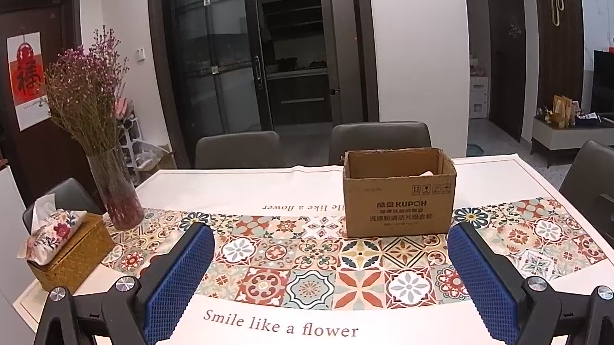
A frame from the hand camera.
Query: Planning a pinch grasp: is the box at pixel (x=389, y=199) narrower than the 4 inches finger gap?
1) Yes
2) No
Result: 2
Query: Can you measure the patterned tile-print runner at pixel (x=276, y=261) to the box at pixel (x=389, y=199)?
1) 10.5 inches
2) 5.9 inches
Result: 1
